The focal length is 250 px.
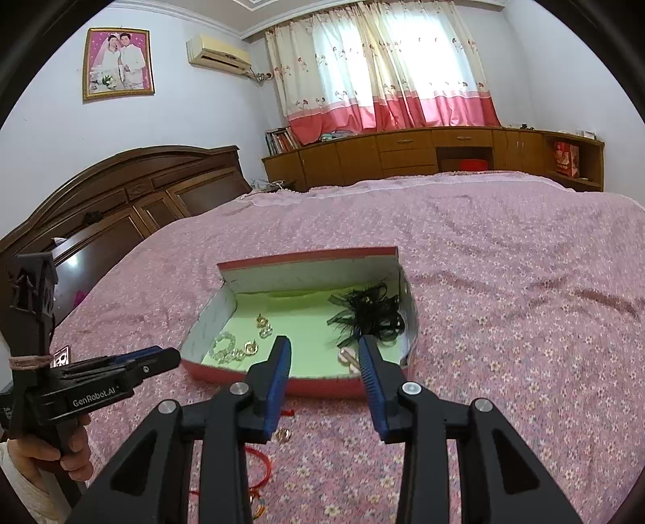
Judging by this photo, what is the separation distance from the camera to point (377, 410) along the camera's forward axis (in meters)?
0.075

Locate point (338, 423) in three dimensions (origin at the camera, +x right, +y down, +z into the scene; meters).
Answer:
(0.013, 0.132, 0.202)

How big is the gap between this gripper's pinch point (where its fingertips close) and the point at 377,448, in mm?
122

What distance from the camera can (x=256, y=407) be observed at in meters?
0.072

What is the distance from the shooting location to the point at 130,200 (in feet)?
3.144

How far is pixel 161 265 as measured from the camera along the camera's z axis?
0.650m

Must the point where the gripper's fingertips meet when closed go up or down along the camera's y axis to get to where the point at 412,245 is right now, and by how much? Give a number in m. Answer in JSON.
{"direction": "up", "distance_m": 0.101}

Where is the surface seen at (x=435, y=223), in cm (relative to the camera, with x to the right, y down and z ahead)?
(23.5, -12.0, 47.5)

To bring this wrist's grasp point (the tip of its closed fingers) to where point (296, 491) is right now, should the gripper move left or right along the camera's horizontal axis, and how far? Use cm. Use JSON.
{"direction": "left", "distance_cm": 2.3}

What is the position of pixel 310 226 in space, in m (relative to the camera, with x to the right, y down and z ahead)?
(-0.033, -0.137, 0.628)

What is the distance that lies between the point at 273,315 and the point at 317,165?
2.144 metres

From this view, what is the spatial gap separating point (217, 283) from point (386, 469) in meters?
0.486

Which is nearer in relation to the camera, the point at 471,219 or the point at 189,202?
the point at 471,219

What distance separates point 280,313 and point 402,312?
17.5 cm

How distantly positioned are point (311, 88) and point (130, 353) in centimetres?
272.3

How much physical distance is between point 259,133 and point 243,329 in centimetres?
251.4

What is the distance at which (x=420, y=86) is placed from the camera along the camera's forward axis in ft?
5.700

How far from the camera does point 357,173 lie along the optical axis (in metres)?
2.125

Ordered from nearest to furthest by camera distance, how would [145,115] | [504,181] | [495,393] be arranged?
[495,393]
[504,181]
[145,115]

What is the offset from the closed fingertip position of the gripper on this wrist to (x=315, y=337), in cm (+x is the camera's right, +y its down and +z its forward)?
(-1.1, 3.7, 18.0)

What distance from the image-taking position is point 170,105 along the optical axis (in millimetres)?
1129

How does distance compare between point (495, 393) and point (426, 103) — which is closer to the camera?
point (495, 393)

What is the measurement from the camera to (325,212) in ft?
2.246

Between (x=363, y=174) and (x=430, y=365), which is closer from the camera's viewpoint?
(x=430, y=365)

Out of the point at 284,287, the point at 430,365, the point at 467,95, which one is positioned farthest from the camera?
the point at 467,95

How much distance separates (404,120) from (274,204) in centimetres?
176.2

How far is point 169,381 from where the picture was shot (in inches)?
11.16
